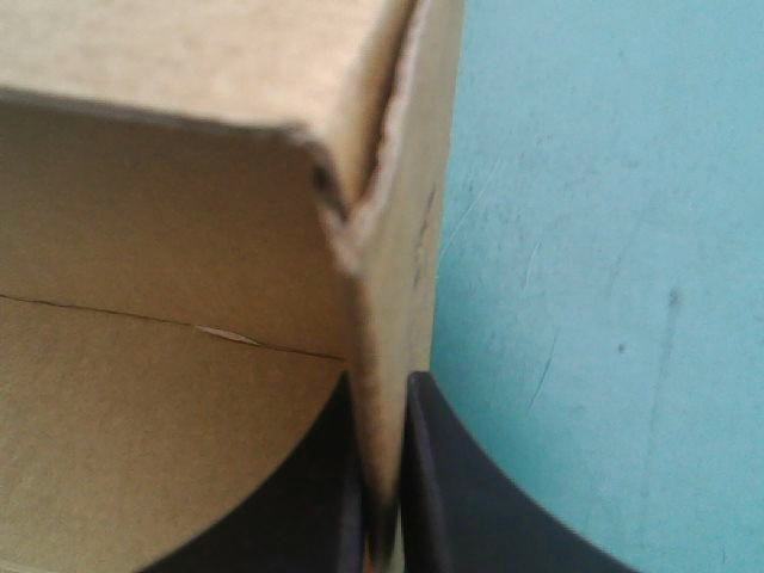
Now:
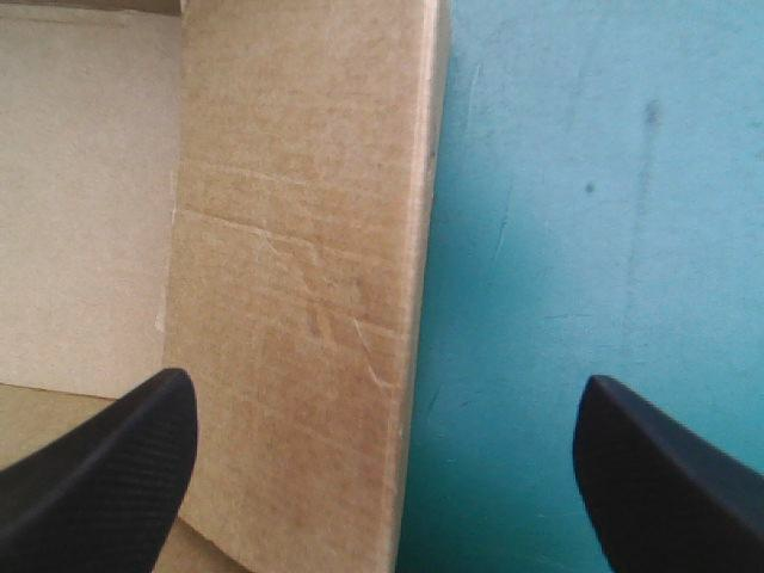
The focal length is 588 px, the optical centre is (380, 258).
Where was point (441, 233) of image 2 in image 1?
[495, 364]
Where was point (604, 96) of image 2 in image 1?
[636, 279]
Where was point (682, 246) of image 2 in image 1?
[697, 408]
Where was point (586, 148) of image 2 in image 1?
[620, 316]
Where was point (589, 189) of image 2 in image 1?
[620, 348]
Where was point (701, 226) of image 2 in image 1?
[713, 393]
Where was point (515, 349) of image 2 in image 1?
[548, 475]
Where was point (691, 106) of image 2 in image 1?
[705, 297]
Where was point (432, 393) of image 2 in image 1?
hidden
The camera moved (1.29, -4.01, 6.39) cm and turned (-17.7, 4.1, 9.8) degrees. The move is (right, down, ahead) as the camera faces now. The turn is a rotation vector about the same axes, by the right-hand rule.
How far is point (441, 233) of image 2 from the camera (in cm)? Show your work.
Match in image 1: (495, 364)
Lens distortion: small
Corrected for the turn = (495, 364) rotated by (17.7, -4.1, -9.8) degrees = (452, 164)
Shift in y = 164 - 233 = -69 px
Pixels from centre = 164 - 258 = -94 px
Depth = (focal length * move down - pixels from centre * move ahead) / shift = (588 * (-4.01) - (-94) * 6.39) / (-69) = (-2357.88 - (-600.66)) / (-69) = -1757.22 / (-69) = 25.5 cm
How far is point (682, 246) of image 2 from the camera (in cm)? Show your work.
Match in image 1: (697, 408)
Lens distortion: small
Corrected for the turn = (697, 408) rotated by (17.7, -4.1, -9.8) degrees = (645, 173)
Shift in y = 173 - 246 = -73 px
Pixels from centre = 173 - 258 = -85 px
Depth = (focal length * move down - pixels from centre * move ahead) / shift = (588 * (-4.01) - (-85) * 6.39) / (-73) = (-2357.88 - (-543.15)) / (-73) = -1814.73 / (-73) = 24.9 cm
